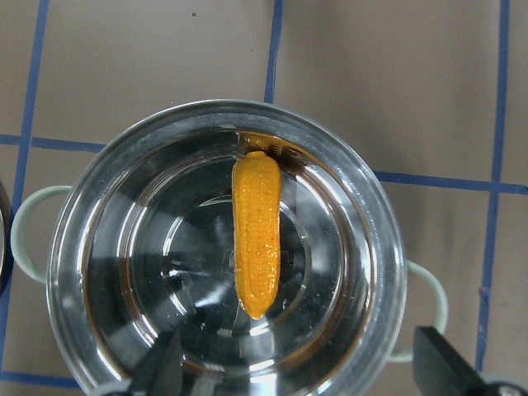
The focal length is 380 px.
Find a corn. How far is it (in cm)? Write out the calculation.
Pixel: (256, 171)
Edges: (256, 151), (256, 318)
Apparent size = 318 - 151 = 167 px
Real size ≈ 13.4 cm
Depth = focal length × real size / apparent size = 380 × 13.4 / 167 = 30.5 cm
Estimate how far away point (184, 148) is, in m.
0.284
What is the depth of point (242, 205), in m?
0.294
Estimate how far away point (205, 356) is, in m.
0.319
